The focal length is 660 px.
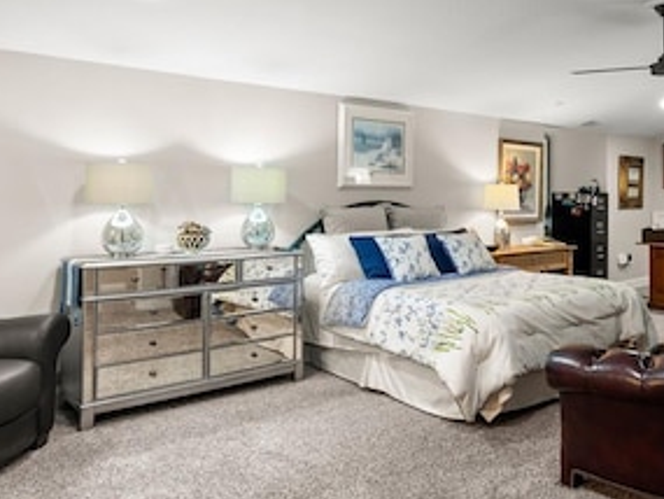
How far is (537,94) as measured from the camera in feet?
20.3

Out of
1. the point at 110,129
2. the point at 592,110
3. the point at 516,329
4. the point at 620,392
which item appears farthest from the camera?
the point at 592,110

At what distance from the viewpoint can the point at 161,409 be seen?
4.56 meters

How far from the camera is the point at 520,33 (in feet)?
15.5

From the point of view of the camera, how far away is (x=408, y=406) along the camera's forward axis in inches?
169

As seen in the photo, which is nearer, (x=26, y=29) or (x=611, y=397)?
(x=611, y=397)

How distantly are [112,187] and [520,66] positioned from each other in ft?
10.8

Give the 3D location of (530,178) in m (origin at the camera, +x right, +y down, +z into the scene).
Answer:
(2.26, -0.80, 7.14)

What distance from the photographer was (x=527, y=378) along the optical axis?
4.03m

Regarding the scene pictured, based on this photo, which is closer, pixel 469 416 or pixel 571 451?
pixel 571 451

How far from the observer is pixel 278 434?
395cm

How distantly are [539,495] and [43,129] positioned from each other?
12.1 ft

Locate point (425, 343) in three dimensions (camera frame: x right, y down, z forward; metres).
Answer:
(0.59, 0.57, 4.06)

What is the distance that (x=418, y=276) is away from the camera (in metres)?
5.03

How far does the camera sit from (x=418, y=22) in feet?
14.4

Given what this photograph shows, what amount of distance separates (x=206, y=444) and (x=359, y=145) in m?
2.87

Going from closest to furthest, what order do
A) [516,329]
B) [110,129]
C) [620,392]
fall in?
[620,392], [516,329], [110,129]

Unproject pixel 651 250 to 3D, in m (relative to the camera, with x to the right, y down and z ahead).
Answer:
(3.81, 0.04, 7.28)

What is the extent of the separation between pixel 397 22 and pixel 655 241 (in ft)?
17.1

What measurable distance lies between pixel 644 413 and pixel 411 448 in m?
1.32

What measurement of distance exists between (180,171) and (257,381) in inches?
63.1

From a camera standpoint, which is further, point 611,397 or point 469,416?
point 469,416

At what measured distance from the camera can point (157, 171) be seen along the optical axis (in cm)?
502
